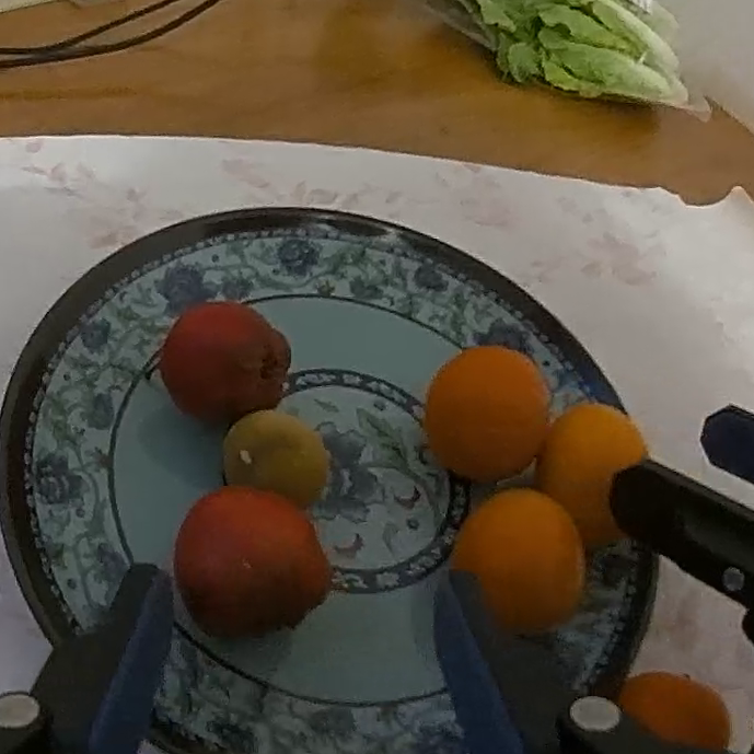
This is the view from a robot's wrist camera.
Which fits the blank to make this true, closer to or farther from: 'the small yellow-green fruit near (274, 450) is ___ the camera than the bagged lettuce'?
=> Closer to.
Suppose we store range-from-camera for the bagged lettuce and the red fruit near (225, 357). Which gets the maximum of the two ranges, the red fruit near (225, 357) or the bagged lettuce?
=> The bagged lettuce.
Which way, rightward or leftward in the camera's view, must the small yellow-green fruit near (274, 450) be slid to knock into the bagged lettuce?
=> Rightward.
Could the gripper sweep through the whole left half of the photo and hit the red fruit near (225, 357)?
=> Yes.
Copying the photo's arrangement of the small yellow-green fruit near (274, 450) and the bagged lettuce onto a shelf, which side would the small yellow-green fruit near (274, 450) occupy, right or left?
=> Left.
